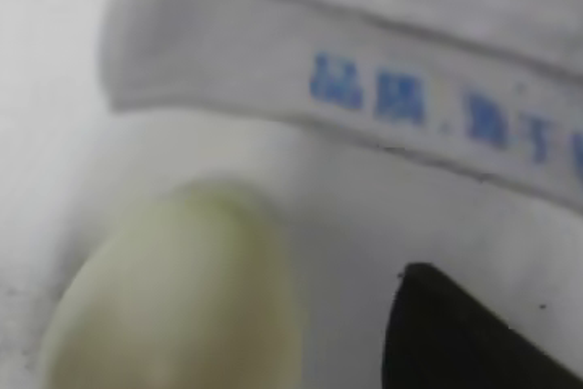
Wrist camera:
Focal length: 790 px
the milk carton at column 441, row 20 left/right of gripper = Right.
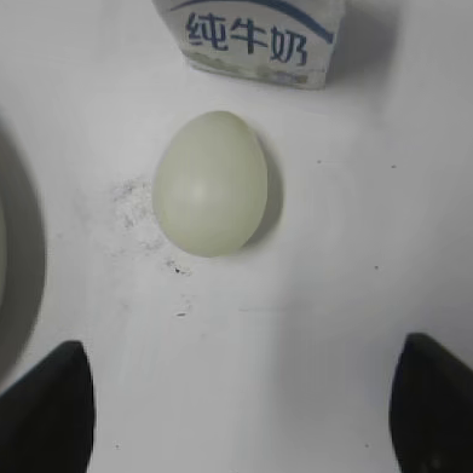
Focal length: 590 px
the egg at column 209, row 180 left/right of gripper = Left.
